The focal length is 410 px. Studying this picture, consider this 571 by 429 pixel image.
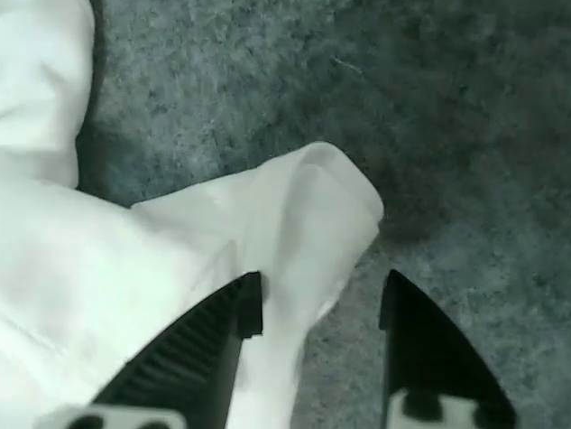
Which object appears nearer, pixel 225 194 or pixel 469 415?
pixel 469 415

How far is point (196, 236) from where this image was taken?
0.125 metres

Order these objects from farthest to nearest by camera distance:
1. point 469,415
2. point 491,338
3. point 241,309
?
1. point 491,338
2. point 241,309
3. point 469,415

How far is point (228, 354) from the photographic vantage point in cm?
10.1

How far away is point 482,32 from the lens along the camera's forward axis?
0.118 meters

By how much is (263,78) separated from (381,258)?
71 mm

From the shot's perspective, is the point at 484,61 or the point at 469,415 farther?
the point at 484,61

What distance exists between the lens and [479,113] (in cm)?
12.4

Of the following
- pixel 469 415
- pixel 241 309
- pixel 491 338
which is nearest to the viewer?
pixel 469 415

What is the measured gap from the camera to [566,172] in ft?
0.412

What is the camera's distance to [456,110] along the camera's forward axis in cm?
12.4

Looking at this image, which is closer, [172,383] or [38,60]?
[172,383]

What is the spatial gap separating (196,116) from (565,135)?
0.115 meters

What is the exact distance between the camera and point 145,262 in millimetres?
124

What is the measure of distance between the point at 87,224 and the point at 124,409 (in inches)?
2.54

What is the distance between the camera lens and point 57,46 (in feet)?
0.403

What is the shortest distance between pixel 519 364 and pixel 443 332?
0.223ft

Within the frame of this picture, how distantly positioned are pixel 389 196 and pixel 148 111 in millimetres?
85

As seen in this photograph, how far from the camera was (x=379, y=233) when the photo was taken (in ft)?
0.450

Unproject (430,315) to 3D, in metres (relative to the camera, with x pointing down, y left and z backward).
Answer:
(0.026, -0.037, -0.105)

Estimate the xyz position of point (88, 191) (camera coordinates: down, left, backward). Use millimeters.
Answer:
(-8, 70, -146)

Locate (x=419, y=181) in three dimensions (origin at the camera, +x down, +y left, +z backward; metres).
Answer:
(-0.010, -0.043, -0.131)

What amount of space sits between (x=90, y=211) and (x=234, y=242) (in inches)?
1.75
